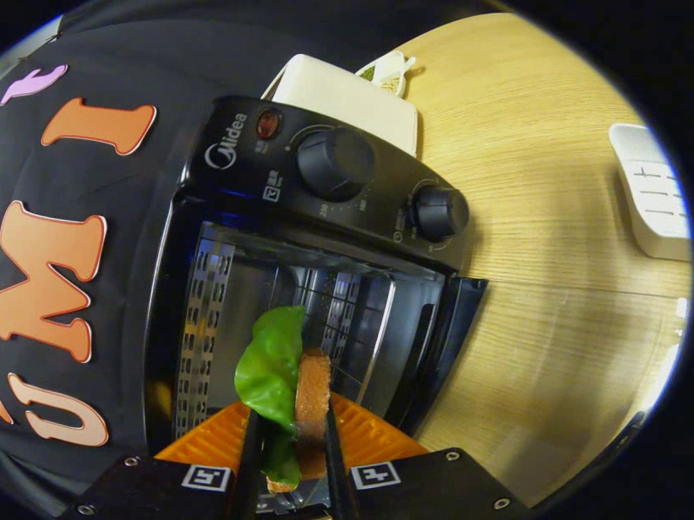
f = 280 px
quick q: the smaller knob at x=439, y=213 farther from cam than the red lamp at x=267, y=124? yes
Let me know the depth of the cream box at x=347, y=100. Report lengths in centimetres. 18.9 cm
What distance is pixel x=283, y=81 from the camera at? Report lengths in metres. 0.166 m
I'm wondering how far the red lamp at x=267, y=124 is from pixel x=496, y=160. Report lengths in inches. 7.0 in
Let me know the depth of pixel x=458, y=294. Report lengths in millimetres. 162 mm
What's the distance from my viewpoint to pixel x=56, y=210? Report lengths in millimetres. 315 mm
